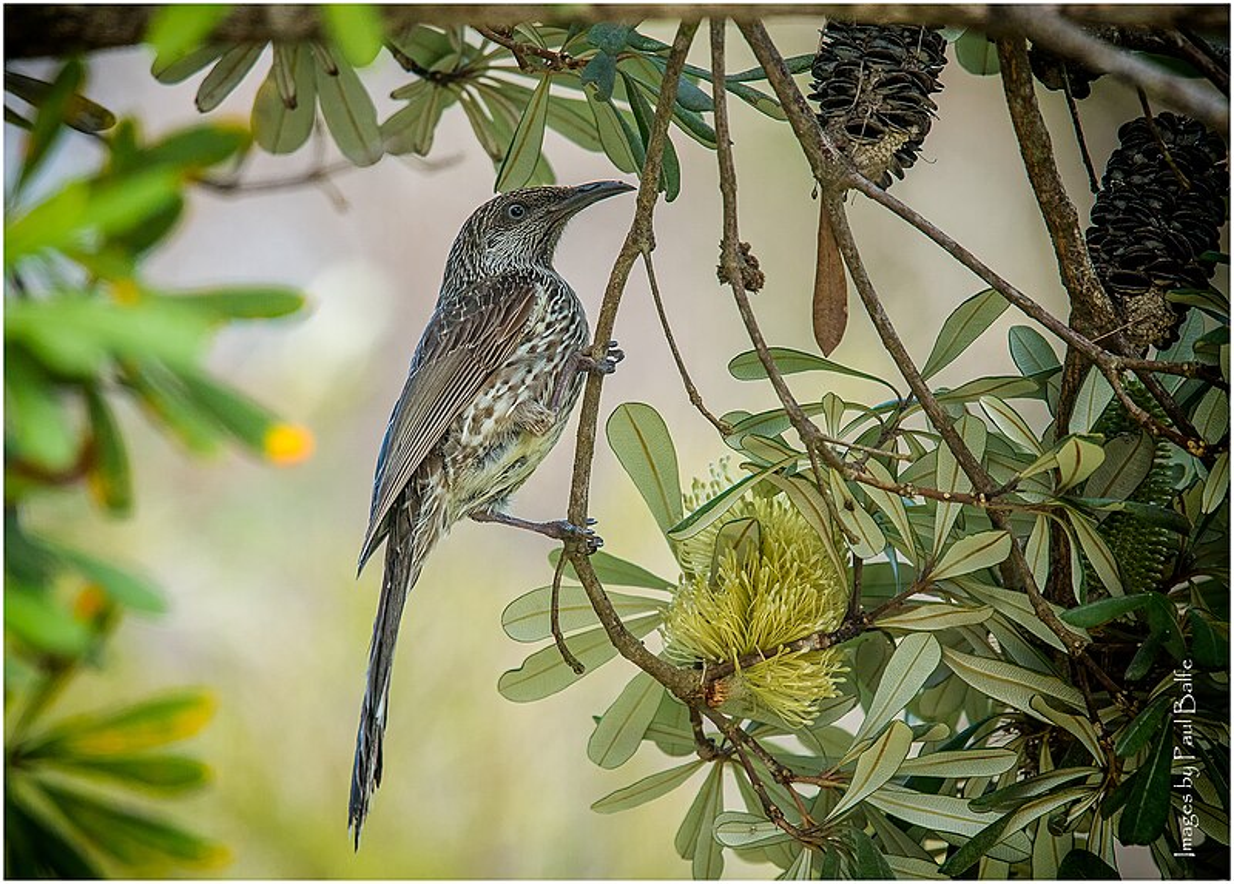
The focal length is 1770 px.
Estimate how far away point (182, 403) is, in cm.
42.0
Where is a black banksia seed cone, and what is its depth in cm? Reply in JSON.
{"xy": [1157, 221], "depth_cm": 63.4}
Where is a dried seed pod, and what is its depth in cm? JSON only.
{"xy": [878, 93], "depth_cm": 62.8}
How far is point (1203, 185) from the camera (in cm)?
63.8
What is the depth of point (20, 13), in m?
0.467
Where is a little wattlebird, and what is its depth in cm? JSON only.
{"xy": [477, 412], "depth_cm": 79.3}
